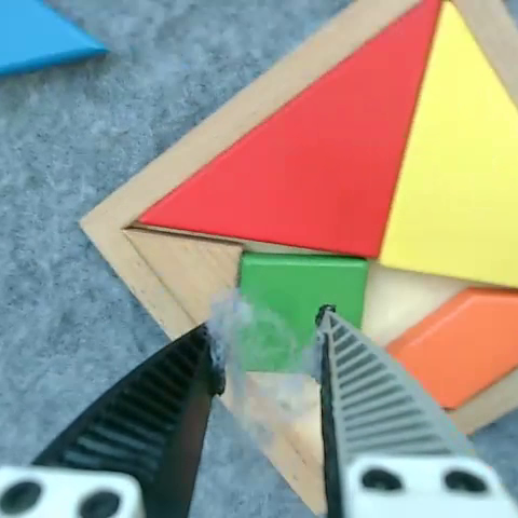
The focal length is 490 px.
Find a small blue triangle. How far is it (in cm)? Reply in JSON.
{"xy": [9, 37], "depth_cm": 12.7}
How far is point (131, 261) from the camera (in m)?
0.140
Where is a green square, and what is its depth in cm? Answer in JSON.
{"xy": [289, 285], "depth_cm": 13.7}
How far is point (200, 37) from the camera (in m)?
0.133
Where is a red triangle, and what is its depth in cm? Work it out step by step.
Position in the image: (307, 180)
Endpoints: (285, 105), (383, 234)
Span in pixels = √((383 - 285)² + (234 - 105)²) = 162 px
True span ≈ 4.3 cm
Depth = focal length · true span / span in pixels = 490 · 4.3 / 162 = 13.0 cm
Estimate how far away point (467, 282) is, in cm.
13.8
